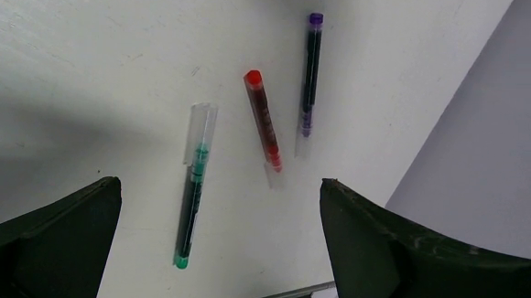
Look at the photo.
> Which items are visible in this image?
Three pen-like tubes, a pale surface and two dark gripper fingers.
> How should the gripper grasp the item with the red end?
Gently close the fingers across its narrow middle.
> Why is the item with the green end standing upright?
It is not upright; it is lying flat.
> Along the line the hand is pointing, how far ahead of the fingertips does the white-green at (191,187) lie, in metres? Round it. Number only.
0.05
